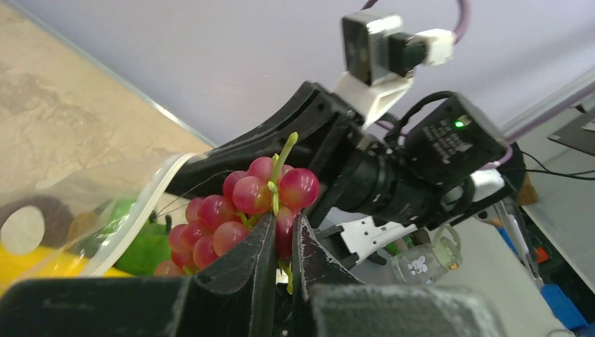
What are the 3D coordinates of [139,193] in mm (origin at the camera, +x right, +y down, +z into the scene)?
(-95, 14, 176)

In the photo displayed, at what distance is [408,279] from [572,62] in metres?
0.618

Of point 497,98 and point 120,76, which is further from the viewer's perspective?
point 497,98

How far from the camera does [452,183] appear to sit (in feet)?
0.763

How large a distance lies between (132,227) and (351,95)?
16.1cm

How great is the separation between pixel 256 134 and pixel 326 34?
1.404 ft

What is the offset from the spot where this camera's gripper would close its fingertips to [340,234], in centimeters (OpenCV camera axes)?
(6.6, 7.2, 30.7)

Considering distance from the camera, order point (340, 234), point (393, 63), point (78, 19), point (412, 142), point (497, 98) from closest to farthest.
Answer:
point (393, 63) < point (412, 142) < point (340, 234) < point (78, 19) < point (497, 98)

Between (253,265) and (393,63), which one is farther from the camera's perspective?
(393,63)

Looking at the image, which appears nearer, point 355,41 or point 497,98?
point 355,41

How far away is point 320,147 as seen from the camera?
7.67 inches

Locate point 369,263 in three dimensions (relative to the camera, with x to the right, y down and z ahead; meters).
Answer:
(0.180, 0.248, 0.801)

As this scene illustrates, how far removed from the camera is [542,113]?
0.626 metres

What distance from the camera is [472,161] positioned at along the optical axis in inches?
8.37

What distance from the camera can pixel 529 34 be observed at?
0.549m

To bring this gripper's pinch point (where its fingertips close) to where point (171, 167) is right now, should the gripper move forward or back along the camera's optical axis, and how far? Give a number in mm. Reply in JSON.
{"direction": "forward", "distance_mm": 32}

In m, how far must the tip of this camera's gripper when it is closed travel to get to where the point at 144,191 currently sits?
0.089

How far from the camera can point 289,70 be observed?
600 mm

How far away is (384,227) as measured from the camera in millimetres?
471

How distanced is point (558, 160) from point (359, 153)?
8.223 ft

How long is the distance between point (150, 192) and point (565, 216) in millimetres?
2843

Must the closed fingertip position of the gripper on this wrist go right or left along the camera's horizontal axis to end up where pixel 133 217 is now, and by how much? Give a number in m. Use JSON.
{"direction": "left", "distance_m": 0.088}

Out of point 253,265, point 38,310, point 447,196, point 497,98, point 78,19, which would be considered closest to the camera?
point 38,310

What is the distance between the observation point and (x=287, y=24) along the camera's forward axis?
1.803 ft

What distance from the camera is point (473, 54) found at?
572mm

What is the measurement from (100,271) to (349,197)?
6.26 inches

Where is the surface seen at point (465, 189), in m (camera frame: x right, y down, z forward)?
(0.164, 0.020, 0.300)
